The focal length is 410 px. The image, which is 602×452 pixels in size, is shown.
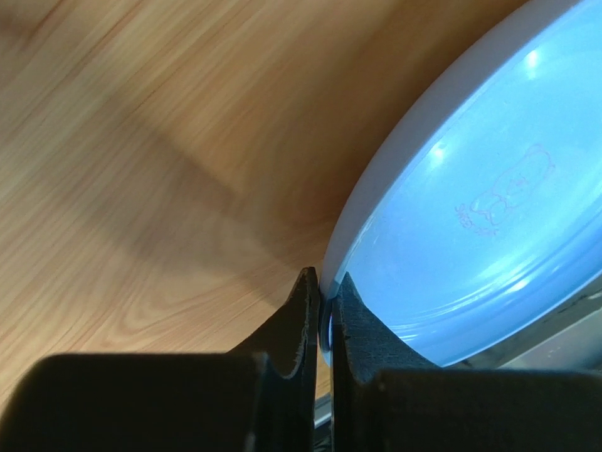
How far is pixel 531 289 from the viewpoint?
21.7 centimetres

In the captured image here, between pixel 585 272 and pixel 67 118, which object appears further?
pixel 585 272

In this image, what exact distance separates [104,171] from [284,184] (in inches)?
2.12

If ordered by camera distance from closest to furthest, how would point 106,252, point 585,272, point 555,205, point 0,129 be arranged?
1. point 0,129
2. point 106,252
3. point 555,205
4. point 585,272

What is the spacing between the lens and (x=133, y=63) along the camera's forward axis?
98 mm

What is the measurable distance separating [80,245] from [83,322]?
4.2cm

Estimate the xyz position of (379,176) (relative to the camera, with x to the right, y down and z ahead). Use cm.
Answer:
(2.1, -1.4, 11.0)

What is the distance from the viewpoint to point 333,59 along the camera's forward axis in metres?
0.113

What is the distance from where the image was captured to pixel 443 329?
0.706 feet

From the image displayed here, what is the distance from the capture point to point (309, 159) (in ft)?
0.443

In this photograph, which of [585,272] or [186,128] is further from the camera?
[585,272]

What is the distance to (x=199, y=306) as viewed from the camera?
0.172 meters

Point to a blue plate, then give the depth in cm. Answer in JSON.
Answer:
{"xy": [525, 170], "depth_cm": 16.2}

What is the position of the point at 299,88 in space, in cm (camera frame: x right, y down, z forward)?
(0.0, -3.9, 11.6)

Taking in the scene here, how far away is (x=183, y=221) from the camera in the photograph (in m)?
0.137

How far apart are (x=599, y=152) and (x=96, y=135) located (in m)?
0.196

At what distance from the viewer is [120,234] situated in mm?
133
